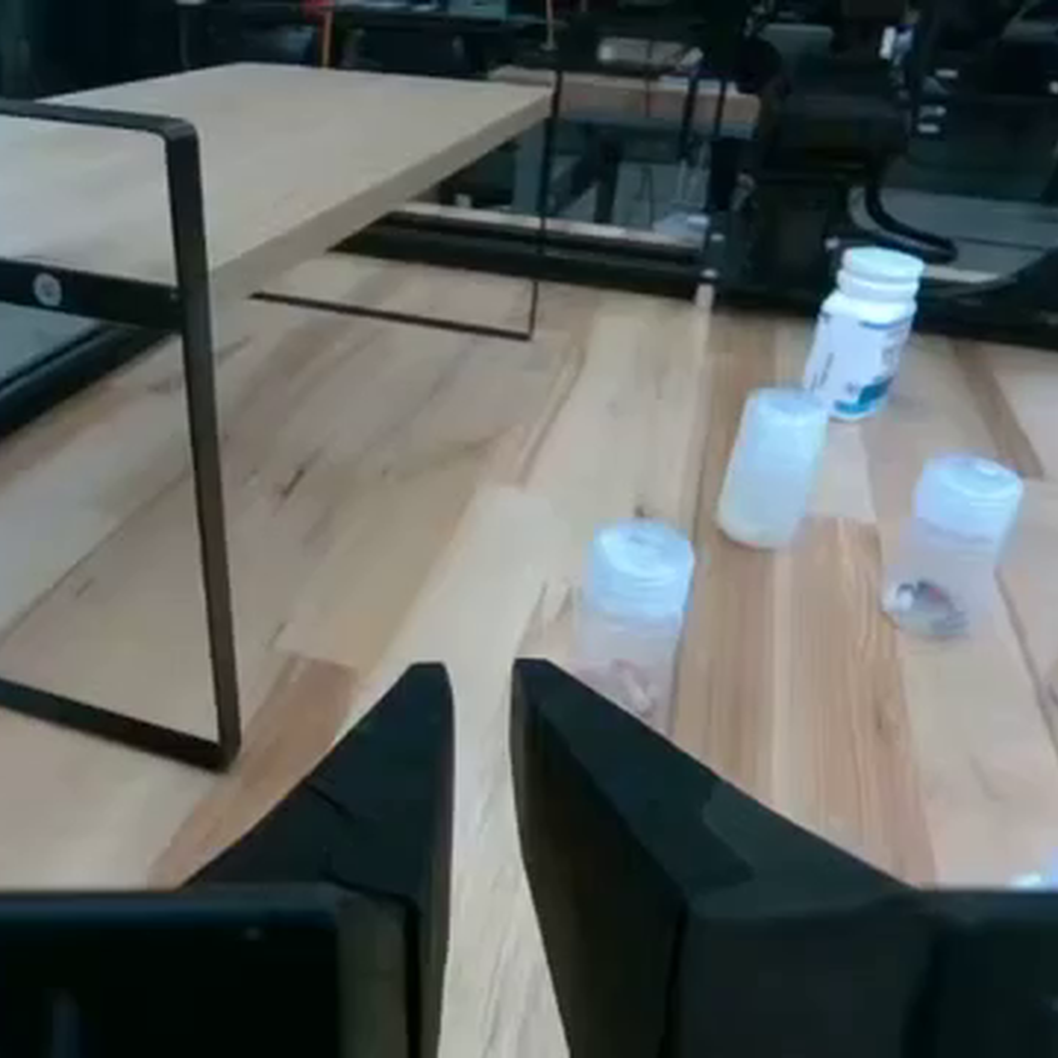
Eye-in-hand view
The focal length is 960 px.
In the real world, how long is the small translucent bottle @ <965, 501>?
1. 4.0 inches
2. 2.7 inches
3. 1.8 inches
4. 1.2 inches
2
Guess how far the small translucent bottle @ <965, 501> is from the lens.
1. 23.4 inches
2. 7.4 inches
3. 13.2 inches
3
